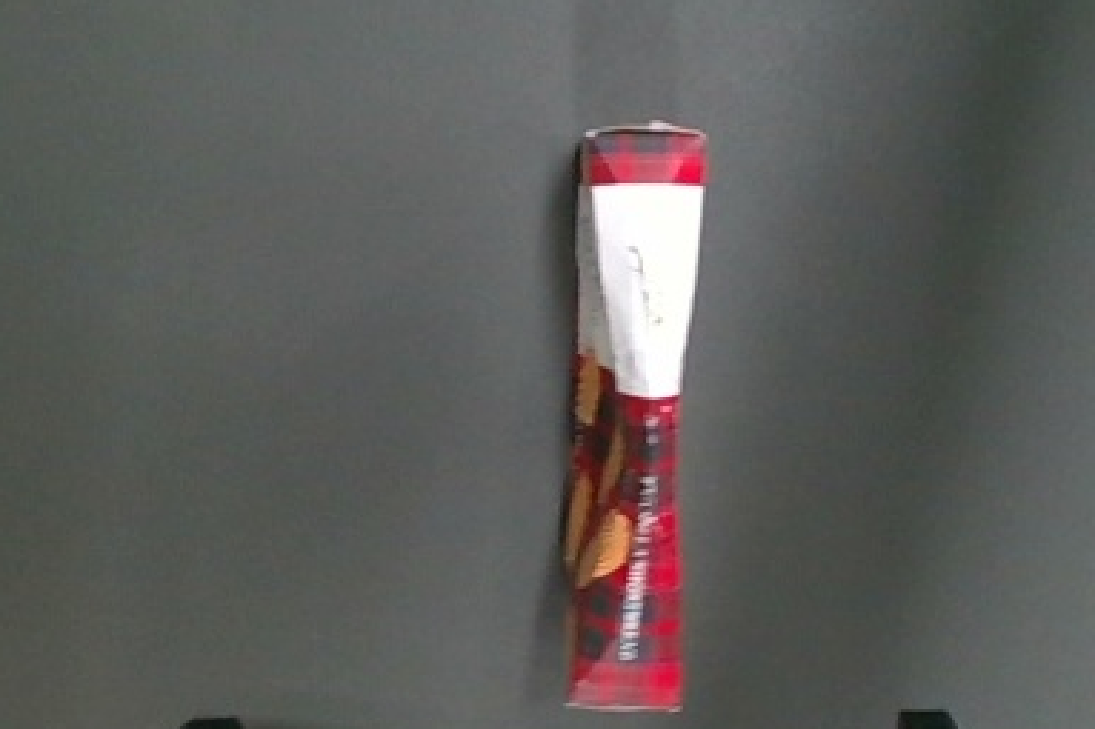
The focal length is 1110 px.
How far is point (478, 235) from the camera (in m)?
0.481
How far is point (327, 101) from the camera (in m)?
0.468
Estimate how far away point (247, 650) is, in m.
0.504
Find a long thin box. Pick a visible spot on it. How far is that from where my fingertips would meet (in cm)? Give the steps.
Where the fingertips would meet: pixel (564, 724), depth ≈ 16.3 cm
Long thin box: pixel (630, 444), depth ≈ 39.1 cm
Ahead = object depth - fingertip depth = 39.1 - 16.3 = 22.8 cm
Right of the fingertips ≈ 0.7 cm
Down from the fingertips ≈ -2.6 cm
Distance = sqrt(ahead^2 + right^2 + down^2) = sqrt(22.8^2 + 0.7^2 + (-2.6)^2) = 23.0 cm
